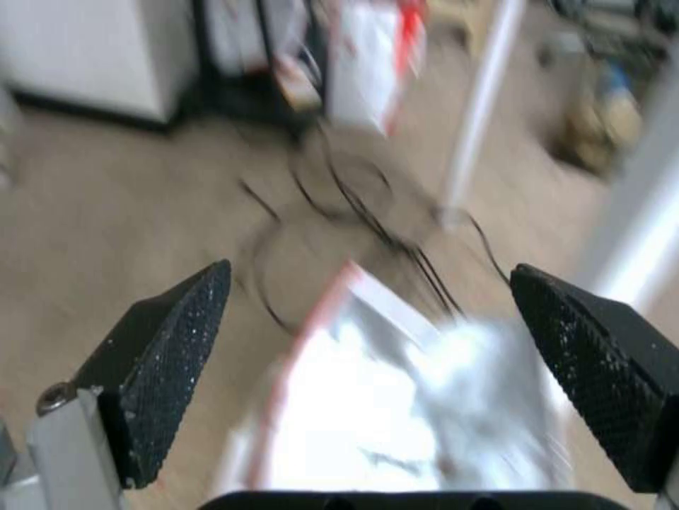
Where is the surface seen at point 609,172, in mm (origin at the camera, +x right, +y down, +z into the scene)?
(875, -206, 1093)

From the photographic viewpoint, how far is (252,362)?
0.612m

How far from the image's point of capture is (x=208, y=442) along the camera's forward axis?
1.723ft

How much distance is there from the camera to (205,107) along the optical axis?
3.276 ft

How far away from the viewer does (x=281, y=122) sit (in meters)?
0.985

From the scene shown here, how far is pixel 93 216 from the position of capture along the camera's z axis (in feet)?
2.608

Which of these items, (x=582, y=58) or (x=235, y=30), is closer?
(x=235, y=30)

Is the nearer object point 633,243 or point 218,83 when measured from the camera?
point 633,243

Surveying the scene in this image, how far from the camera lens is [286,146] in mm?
1023

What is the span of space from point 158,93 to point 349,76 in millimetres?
541

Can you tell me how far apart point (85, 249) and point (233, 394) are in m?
0.443

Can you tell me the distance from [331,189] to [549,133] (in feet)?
2.867

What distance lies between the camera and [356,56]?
1004 millimetres

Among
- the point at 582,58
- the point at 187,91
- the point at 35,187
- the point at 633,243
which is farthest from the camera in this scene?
the point at 582,58

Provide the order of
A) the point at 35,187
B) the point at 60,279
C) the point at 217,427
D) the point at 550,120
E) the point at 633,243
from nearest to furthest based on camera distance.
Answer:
the point at 633,243, the point at 217,427, the point at 60,279, the point at 35,187, the point at 550,120

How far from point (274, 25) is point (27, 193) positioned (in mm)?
731

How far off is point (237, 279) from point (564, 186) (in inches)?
38.65

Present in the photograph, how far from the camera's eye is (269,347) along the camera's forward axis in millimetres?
632

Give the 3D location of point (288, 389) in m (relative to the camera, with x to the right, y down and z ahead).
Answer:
(-0.044, 0.086, 0.299)

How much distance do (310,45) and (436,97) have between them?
1.642ft

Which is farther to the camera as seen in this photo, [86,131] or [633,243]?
[86,131]

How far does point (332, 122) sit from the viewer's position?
1.126 metres

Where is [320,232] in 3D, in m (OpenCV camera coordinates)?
(-0.046, -0.044, 0.825)
